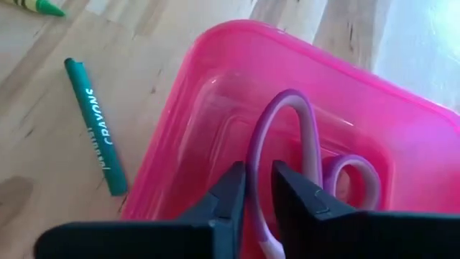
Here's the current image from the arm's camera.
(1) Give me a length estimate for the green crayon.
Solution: 7.4 cm.
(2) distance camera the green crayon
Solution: 11.3 cm.
